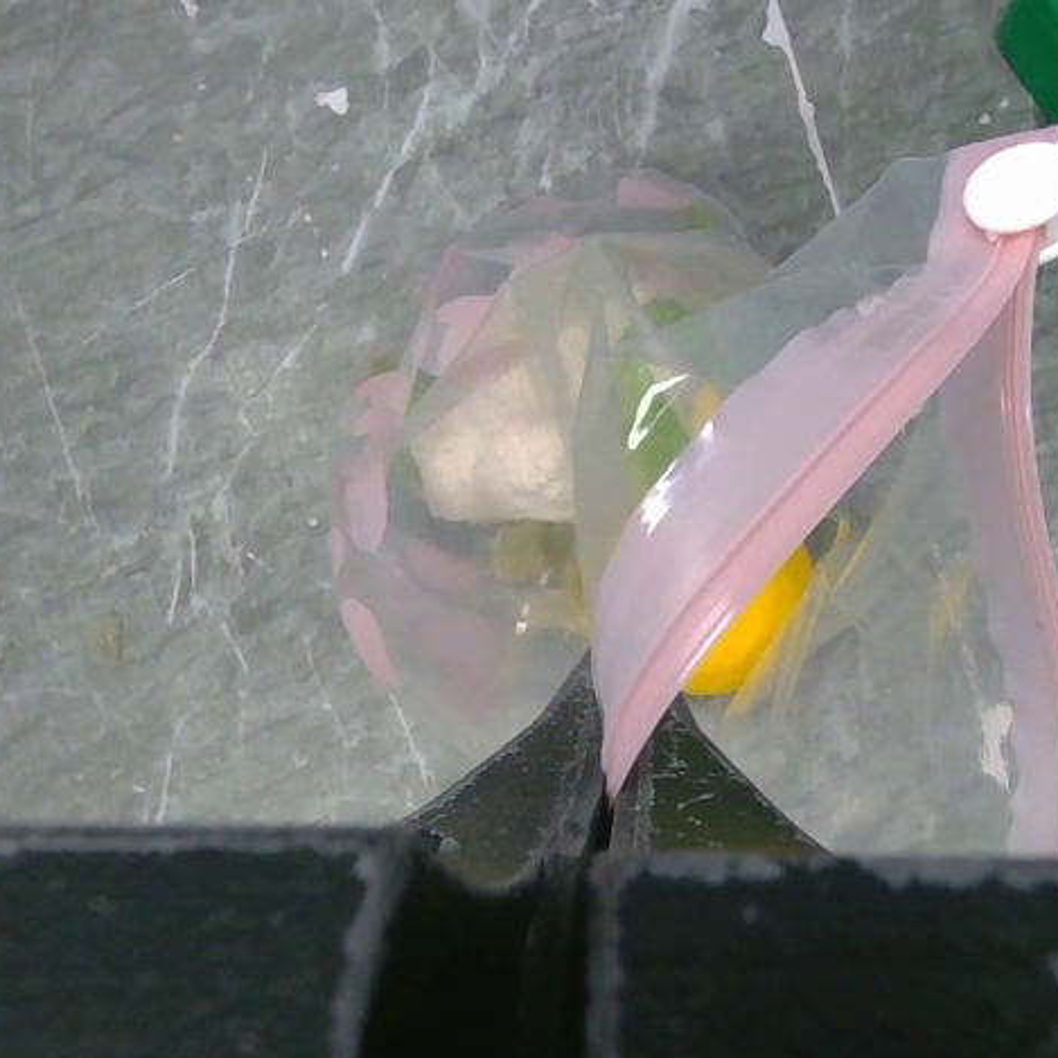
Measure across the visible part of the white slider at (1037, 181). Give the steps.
True size: about 1.3 cm
Edges: (1010, 234), (1057, 144)
Size in the image = sqrt((1057 - 1010)^2 + (234 - 144)^2) = 102 px
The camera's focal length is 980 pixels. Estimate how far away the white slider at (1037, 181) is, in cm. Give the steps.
Depth = focal length * true size / size in the image = 980 * 1.3 / 102 = 12.5 cm
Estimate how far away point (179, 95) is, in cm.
37.8
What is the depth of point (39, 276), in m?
0.372
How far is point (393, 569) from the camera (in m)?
0.352
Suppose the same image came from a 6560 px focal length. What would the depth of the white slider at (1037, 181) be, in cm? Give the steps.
Depth = focal length * true size / size in the image = 6560 * 1.3 / 102 = 83.6 cm
